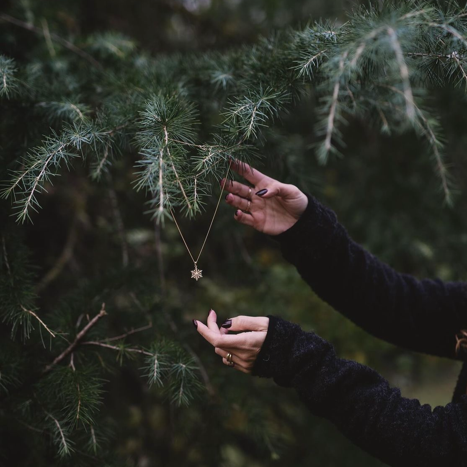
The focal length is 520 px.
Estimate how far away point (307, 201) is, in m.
1.118
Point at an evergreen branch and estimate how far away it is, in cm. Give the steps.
Position in the image: (333, 109)
Edges: (323, 161), (344, 52)
Size in pixels = sqrt((344 - 323)**2 + (161 - 52)**2) = 111 px
Physical size ~ 18.3 cm
Distance = focal length * physical size / size in pixels = 520 * 18.3 / 111 = 85.7 cm
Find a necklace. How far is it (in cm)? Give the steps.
Position in the image: (199, 271)
Edges: (191, 277), (228, 165)
Size in pixels = sqrt((228 - 191)**2 + (277 - 165)**2) = 118 px
Physical size ~ 20.8 cm
Distance = focal length * physical size / size in pixels = 520 * 20.8 / 118 = 91.7 cm
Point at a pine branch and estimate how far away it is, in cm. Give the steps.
Position in the image: (403, 73)
Edges: (392, 28), (413, 118)
Size in pixels = sqrt((413 - 392)**2 + (118 - 28)**2) = 92 px
Physical size ~ 13.2 cm
Distance = focal length * physical size / size in pixels = 520 * 13.2 / 92 = 74.6 cm
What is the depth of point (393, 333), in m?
1.206
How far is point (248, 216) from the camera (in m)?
1.143
